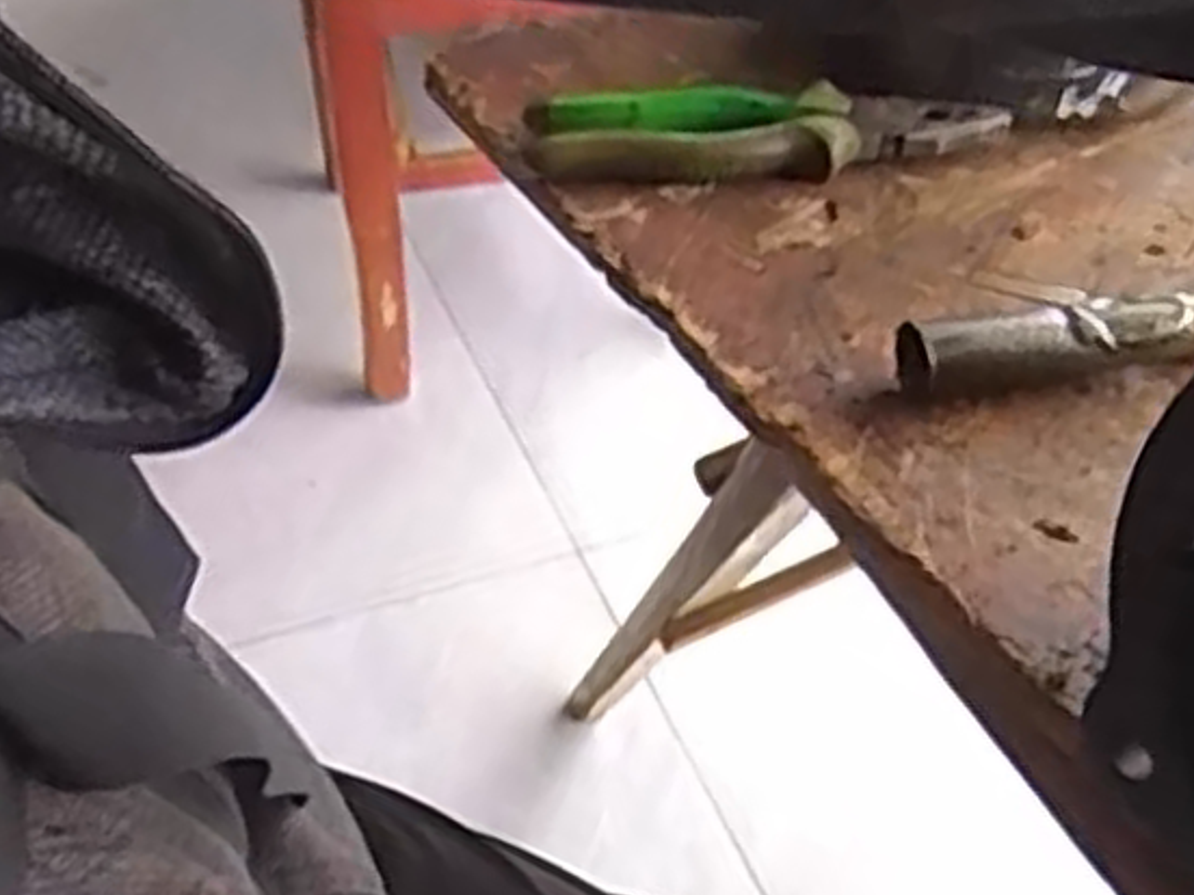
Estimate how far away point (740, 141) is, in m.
0.593
